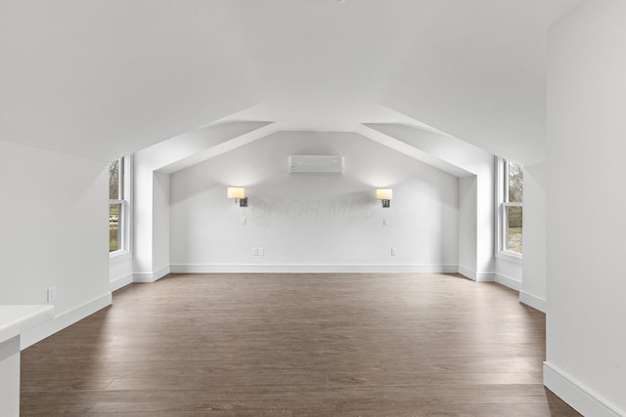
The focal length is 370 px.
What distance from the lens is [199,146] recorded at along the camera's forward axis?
18.3ft

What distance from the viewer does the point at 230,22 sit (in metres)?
2.63

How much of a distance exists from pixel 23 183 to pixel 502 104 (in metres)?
4.10

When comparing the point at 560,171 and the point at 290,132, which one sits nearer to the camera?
the point at 560,171

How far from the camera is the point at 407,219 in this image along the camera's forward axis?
6.46m

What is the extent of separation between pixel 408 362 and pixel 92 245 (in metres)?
3.39

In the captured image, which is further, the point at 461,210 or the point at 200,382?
the point at 461,210

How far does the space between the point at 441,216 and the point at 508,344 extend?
3.51 m

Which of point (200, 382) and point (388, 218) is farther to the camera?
point (388, 218)

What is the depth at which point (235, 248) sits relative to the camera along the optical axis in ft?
21.0

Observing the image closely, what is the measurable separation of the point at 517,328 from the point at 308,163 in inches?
153

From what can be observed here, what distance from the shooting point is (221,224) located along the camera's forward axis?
6379mm

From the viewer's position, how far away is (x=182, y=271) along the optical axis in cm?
634

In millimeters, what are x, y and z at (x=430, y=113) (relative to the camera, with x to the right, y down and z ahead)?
(1280, -1030, 4035)

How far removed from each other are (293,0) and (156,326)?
10.2ft

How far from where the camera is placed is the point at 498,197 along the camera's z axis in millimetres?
5633

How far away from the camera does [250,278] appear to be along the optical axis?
19.4 ft

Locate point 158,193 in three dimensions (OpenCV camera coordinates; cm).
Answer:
(-243, -23, 586)

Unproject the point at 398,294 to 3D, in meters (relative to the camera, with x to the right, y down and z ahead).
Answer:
(1.13, 1.14, 4.93)

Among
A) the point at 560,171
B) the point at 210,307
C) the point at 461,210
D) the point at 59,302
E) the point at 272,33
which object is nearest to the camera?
the point at 560,171

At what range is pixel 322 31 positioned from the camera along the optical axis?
2.78 meters

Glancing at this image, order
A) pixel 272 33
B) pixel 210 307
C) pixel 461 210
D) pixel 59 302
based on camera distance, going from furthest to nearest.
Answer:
pixel 461 210, pixel 210 307, pixel 59 302, pixel 272 33

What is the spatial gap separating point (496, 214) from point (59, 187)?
561 cm
